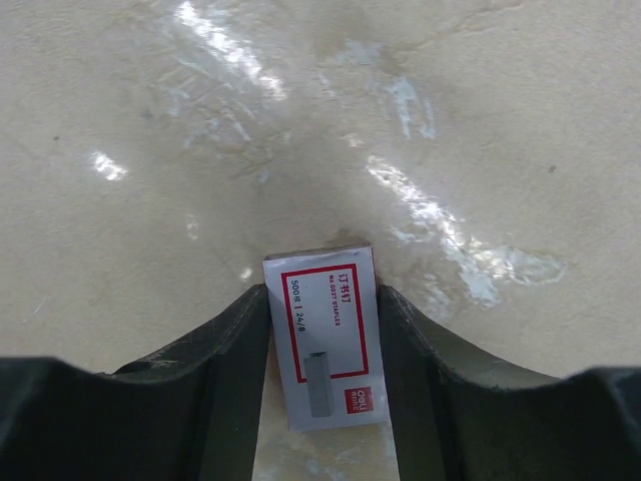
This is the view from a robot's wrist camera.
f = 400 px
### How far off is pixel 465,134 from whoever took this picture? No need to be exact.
14 cm.

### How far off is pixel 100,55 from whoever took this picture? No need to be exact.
14 cm.

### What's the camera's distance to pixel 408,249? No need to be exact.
15 cm.

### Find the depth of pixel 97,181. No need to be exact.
15 cm.

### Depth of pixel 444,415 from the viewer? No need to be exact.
7 cm.

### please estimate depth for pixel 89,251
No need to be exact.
15 cm.

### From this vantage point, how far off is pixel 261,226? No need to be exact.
15 cm.

